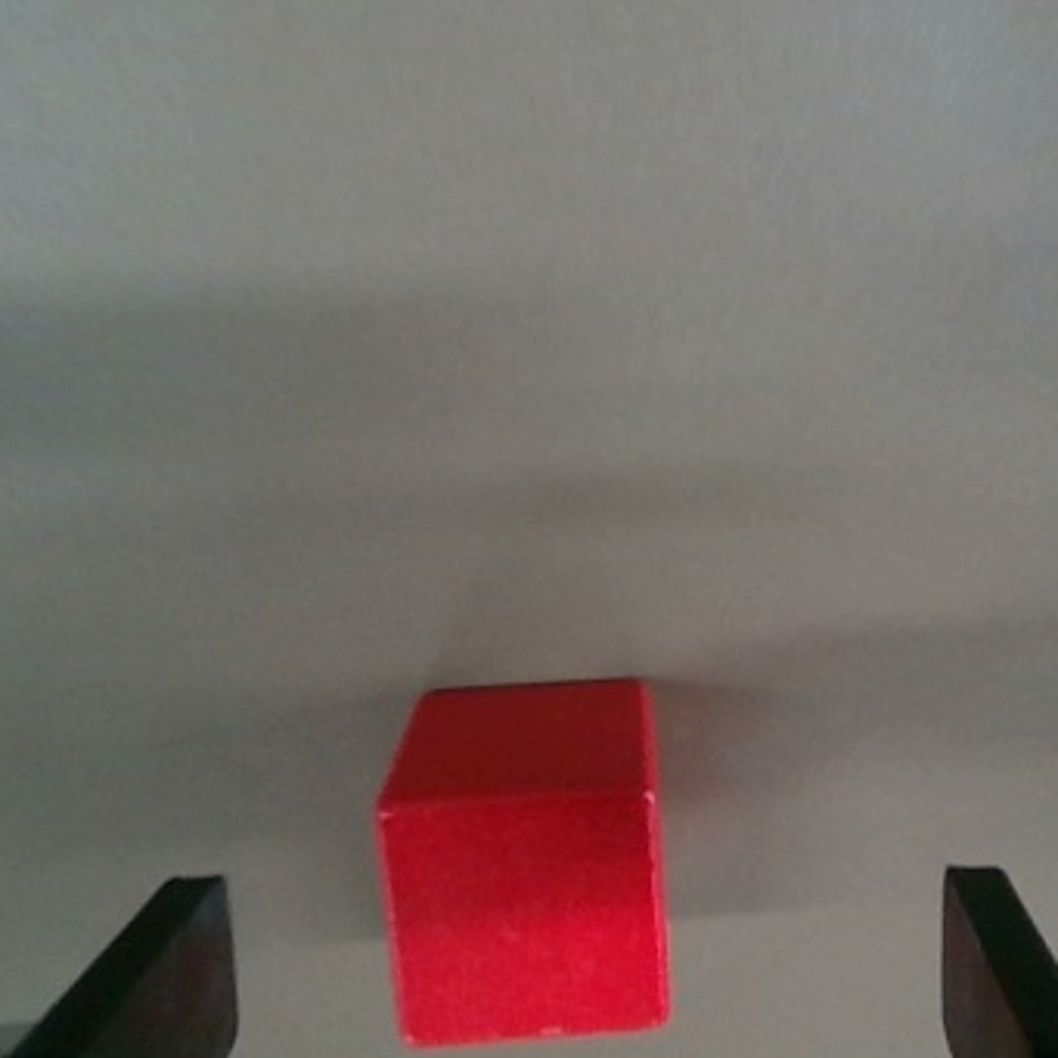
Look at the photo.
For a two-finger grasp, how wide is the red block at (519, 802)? In reality, the red block at (519, 802) is 4.8 cm wide.
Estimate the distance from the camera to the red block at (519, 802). From the viewpoint of this photo, the red block at (519, 802) is 20.8 cm away.
